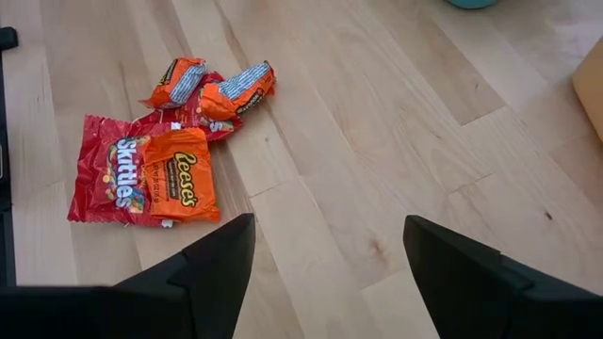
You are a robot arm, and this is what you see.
Compute the distance along the gripper's forward axis from the finger tips to the orange pack located at (176,169). In mm, please. Use a full sentence.
The axial distance from the jaws to the orange pack located at (176,169) is 120 millimetres.
Compute the distance along the gripper's forward axis from the finger tips to the red candy pack located at (111,198). In mm, please. Use a full sentence.
The axial distance from the jaws to the red candy pack located at (111,198) is 108 millimetres.
Sideways move to line up with the red candy pack located at (111,198), please. In mm, please. Use a full sentence.
Laterally, the red candy pack located at (111,198) lies away from the gripper tips by 155 millimetres left.
Relative to my gripper, is the orange pack located at (176,169) on the left or the right? Use a full sentence.
The orange pack located at (176,169) lies to the gripper's left.
